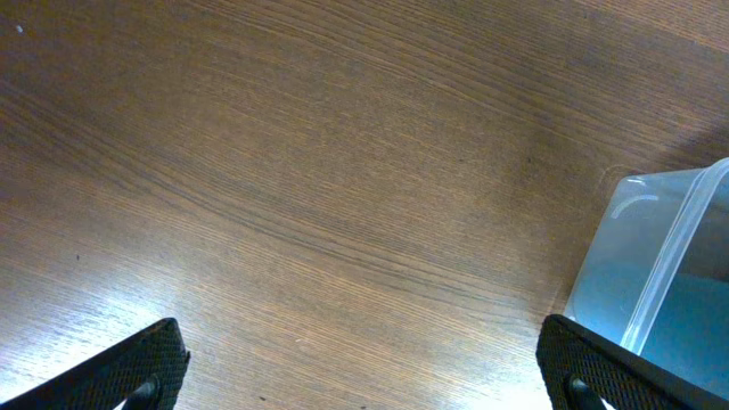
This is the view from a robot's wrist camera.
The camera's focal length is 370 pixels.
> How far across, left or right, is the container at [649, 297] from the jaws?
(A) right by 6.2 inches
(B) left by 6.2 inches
A
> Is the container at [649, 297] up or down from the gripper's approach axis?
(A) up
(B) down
B
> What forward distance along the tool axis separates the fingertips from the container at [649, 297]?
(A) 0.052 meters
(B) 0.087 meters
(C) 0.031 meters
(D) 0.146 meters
B
